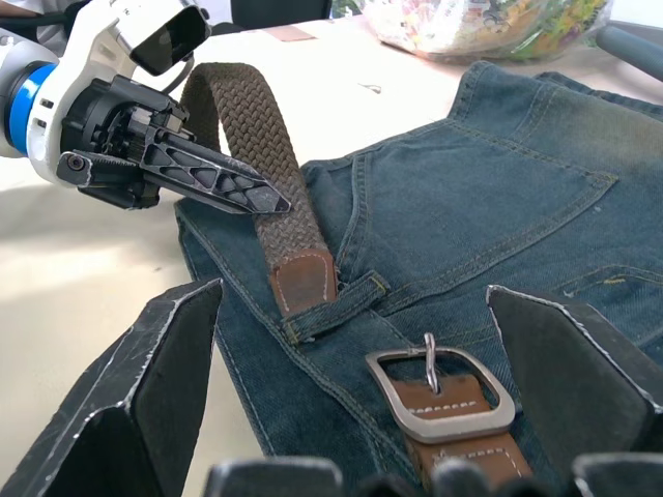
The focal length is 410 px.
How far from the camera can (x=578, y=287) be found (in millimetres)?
193

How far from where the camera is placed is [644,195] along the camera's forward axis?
0.801ft

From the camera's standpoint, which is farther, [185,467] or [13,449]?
[13,449]

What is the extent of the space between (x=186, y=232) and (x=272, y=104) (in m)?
0.09

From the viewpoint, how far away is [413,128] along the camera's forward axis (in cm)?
34.6

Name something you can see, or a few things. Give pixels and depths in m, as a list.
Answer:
- braided belt [268,176]: 0.211 m
- silvery buckle [439,389]: 0.138 m

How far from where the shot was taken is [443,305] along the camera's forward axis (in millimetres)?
189

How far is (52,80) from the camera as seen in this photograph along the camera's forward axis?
178mm

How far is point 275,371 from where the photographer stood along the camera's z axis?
15.9 centimetres

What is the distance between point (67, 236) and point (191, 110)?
4.15 inches

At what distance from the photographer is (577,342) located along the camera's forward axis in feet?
0.23

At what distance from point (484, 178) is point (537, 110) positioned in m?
0.10

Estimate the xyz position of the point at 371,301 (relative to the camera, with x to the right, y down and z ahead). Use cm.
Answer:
(1.8, 2.5, 18.5)

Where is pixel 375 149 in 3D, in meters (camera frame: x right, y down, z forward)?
(0.034, -0.076, 0.319)

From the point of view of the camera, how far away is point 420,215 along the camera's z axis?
248 millimetres

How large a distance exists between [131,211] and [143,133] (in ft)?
0.27

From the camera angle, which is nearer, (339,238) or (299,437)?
(299,437)
